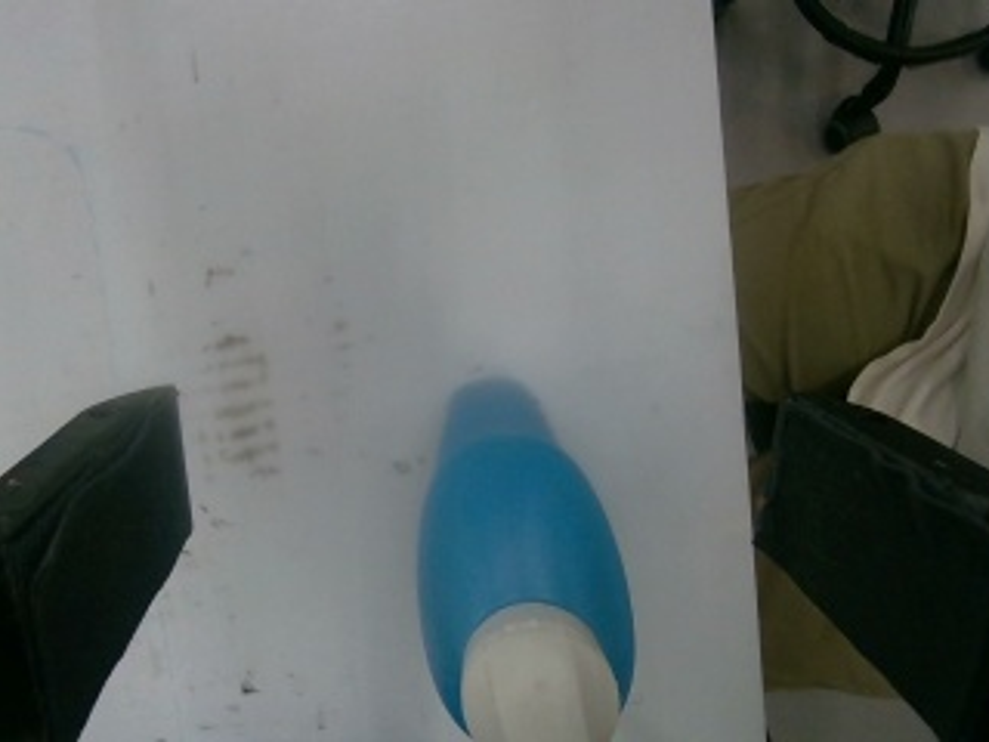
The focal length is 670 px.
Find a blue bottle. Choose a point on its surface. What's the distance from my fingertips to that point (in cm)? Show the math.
Where the fingertips would meet: at (462, 416), depth ≈ 11.4 cm
Blue bottle: at (526, 610), depth ≈ 15.0 cm
Ahead = object depth - fingertip depth = 15.0 - 11.4 = 3.6 cm
Right of the fingertips ≈ 1.7 cm
Down from the fingertips ≈ 4.6 cm
Straight-line distance = √(ahead² + right² + down²) = √(3.6² + 1.7² + 4.6²) = 6.1 cm
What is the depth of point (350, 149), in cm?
31.6
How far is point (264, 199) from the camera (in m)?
0.321
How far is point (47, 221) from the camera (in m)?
0.331
